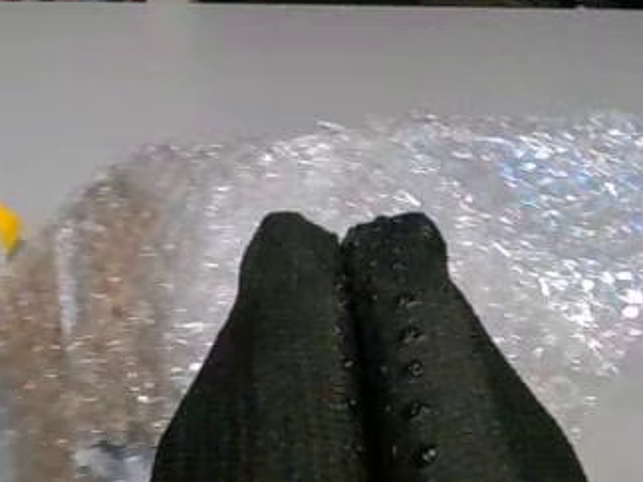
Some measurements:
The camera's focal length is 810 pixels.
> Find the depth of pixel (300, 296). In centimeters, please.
7.8
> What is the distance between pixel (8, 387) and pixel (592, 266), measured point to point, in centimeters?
12.2
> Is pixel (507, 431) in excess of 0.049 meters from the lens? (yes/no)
yes
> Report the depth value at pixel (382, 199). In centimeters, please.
16.0
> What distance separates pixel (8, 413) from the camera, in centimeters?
17.1
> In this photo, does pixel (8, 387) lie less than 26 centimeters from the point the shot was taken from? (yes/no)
yes
